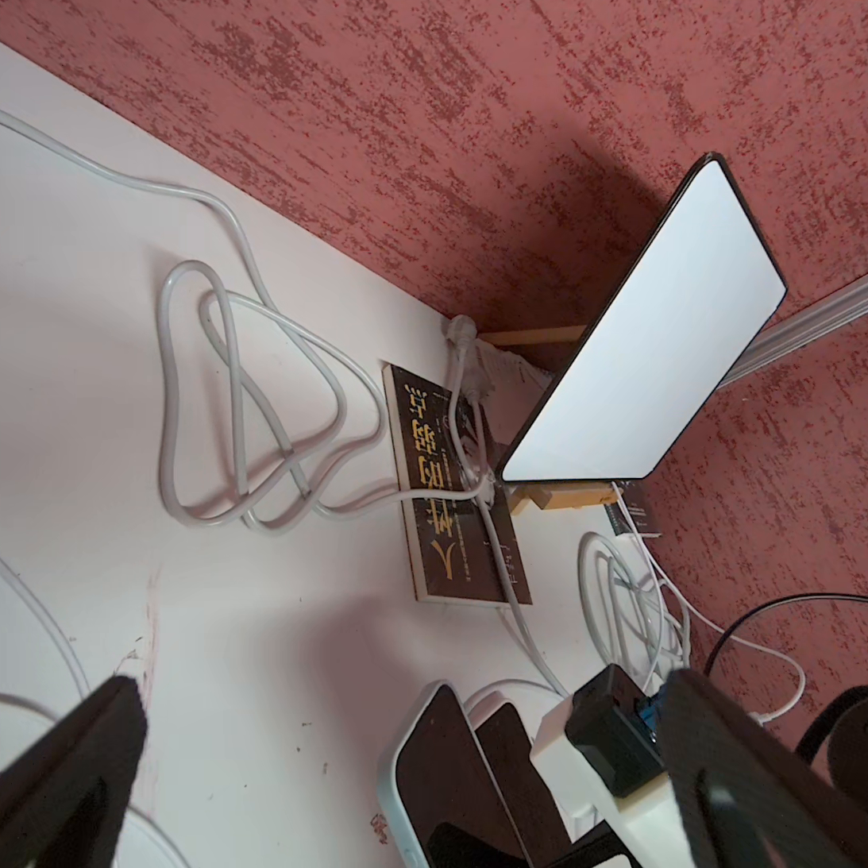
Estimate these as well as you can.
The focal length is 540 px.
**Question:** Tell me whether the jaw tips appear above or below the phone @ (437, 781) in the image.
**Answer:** above

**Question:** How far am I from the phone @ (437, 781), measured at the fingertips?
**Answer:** approx. 0.19m

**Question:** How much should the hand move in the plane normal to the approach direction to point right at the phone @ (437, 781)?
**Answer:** right: 0.02m, down: 0.17m

